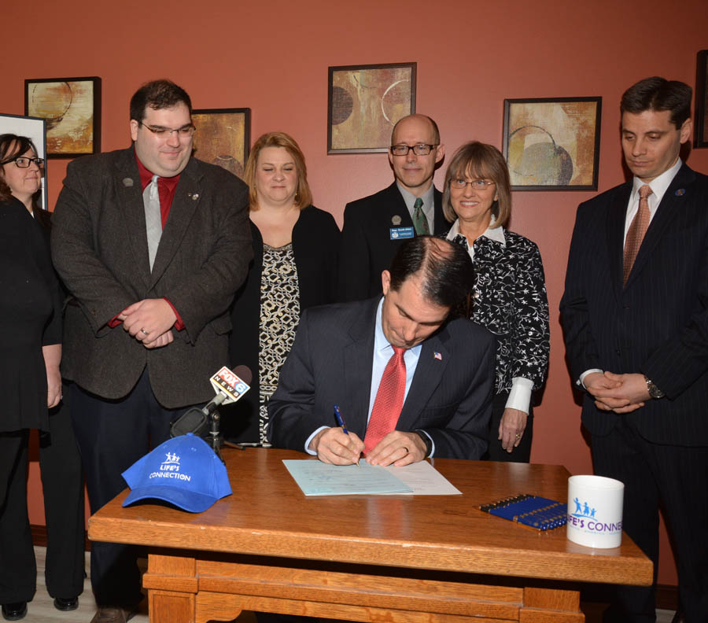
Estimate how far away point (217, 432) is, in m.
1.617
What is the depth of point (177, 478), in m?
1.450
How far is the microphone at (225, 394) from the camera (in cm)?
152.2
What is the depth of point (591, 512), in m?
1.291
